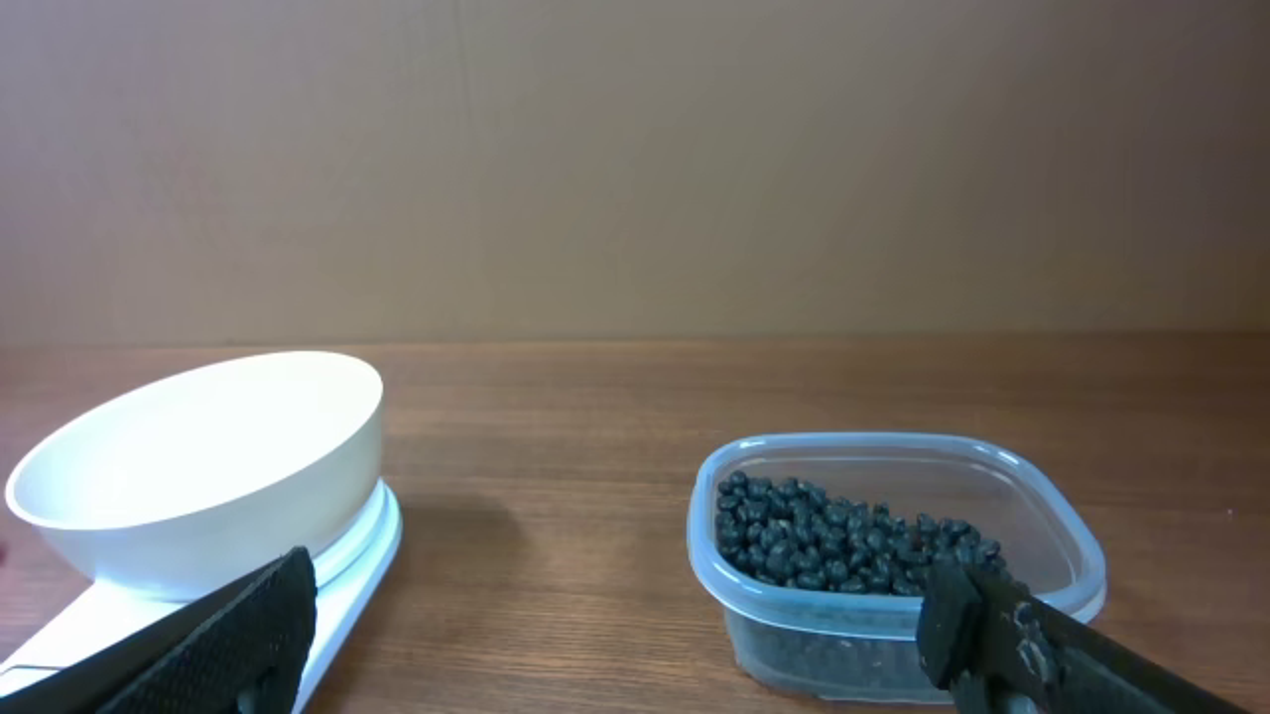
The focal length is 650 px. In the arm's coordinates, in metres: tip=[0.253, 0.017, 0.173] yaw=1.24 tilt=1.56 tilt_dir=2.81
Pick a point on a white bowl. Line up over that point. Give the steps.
White bowl: at (213, 473)
Going straight down, the gripper lands: below the image
Offset right in the image ≈ -0.261 m
Offset up in the image ≈ 0.245 m
Image right, in the arm's axes = (cos(yaw), sin(yaw)) = (cos(1.24), sin(1.24)) = (0.325, 0.946)
Image up, in the arm's axes = (-sin(yaw), cos(yaw)) = (-0.946, 0.325)
Move = offset right × image right + offset up × image up = -0.261 × (0.325, 0.946) + 0.245 × (-0.946, 0.325) = (-0.317, -0.167) m
Goal = tip + move = (0.253, 0.017) + (-0.317, -0.167) = (-0.064, -0.150) m
Distance to move = √((-0.317)² + (-0.167)²) = 0.358 m
Lined up to begin with (within 0.02 m)? 0.358 ≥ 0.02, so no
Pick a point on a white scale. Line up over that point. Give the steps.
White scale: at (108, 613)
Going straight down, the gripper lands: below the image
Offset right in the image ≈ -0.274 m
Offset up in the image ≈ 0.163 m
Image right, in the arm's axes = (cos(yaw), sin(yaw)) = (cos(1.24), sin(1.24)) = (0.325, 0.946)
Image up, in the arm's axes = (-sin(yaw), cos(yaw)) = (-0.946, 0.325)
Move = offset right × image right + offset up × image up = -0.274 × (0.325, 0.946) + 0.163 × (-0.946, 0.325) = (-0.243, -0.206) m
Goal = tip + move = (0.253, 0.017) + (-0.243, -0.206) = (0.010, -0.189) m
Distance to move = √((-0.243)² + (-0.206)²) = 0.319 m
Lined up to begin with (within 0.02 m)? 0.319 ≥ 0.02, so no
